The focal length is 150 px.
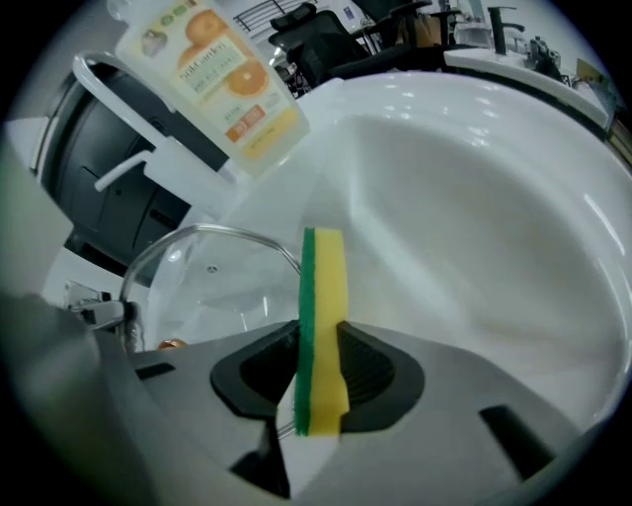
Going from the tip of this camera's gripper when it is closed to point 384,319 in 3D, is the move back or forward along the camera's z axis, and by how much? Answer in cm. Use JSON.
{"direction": "forward", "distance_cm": 8.4}

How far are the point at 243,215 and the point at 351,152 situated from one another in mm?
155

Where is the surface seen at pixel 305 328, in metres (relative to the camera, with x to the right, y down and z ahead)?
(-0.008, 0.056, 0.096)

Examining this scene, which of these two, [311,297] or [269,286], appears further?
[269,286]

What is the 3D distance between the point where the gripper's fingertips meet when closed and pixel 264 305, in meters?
0.190

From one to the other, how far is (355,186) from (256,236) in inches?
6.10

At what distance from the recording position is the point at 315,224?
0.720ft

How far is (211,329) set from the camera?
22.5 cm

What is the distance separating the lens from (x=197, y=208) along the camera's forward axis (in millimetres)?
159

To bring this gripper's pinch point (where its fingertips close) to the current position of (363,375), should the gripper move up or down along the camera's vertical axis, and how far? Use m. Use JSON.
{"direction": "down", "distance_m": 0.020}

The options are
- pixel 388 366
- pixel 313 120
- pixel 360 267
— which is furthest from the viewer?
pixel 360 267

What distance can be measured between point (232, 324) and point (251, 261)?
0.144m

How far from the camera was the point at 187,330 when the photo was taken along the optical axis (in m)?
0.224

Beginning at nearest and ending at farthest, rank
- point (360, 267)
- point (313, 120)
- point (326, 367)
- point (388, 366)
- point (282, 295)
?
point (388, 366), point (326, 367), point (313, 120), point (360, 267), point (282, 295)

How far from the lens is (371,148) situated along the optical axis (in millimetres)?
137

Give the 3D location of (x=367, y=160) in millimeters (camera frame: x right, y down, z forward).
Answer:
(60, -104, 155)

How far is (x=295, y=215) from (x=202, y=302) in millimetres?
249

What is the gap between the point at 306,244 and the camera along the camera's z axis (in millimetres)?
120

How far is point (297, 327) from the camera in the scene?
0.312 ft

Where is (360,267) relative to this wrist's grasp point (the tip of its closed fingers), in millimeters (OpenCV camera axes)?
(73, -25, 109)

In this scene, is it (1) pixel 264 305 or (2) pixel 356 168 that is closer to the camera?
(2) pixel 356 168

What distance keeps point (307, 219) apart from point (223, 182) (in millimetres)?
126

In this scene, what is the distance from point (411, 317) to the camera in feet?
0.583

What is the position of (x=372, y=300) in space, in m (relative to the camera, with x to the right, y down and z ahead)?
(0.080, 0.075, 0.200)

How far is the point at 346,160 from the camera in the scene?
166 millimetres

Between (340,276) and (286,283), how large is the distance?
0.171 metres

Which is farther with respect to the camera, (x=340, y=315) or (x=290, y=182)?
(x=290, y=182)
